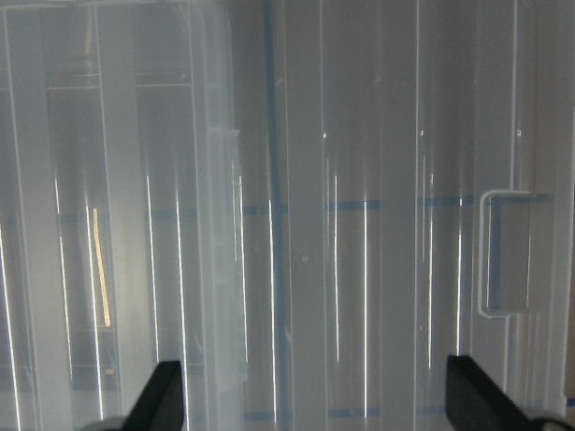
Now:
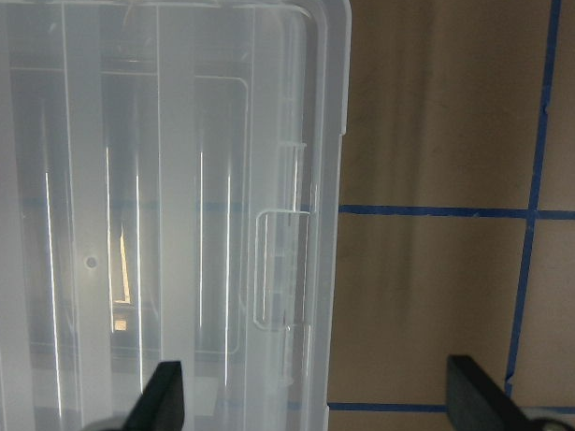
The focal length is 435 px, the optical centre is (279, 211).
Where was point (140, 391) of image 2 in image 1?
[102, 408]
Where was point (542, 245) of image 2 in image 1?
[507, 233]
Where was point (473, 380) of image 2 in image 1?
on the gripper
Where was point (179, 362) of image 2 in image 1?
on the gripper
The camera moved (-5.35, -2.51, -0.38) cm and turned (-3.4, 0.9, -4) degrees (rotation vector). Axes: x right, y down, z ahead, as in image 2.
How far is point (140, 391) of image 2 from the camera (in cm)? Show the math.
Match in image 1: (102, 408)
Lens distortion: small
Without the rotation = (102, 408) rotated by (3.4, -0.9, 4) degrees = (86, 366)
Shift in x = 86 - 140 = -54 px
Pixels from centre = 86 - 279 = -193 px
Depth = (focal length * move right - pixels from centre * move ahead) / shift = (435 * (-5.35) - (-193) * (-0.38)) / (-54) = (-2327.25 - 73.34) / (-54) = -2400.59 / (-54) = 44.5 cm
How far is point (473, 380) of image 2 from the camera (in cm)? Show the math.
Match in image 1: it moves with the camera, so can't triangulate
Depth: about 12.6 cm
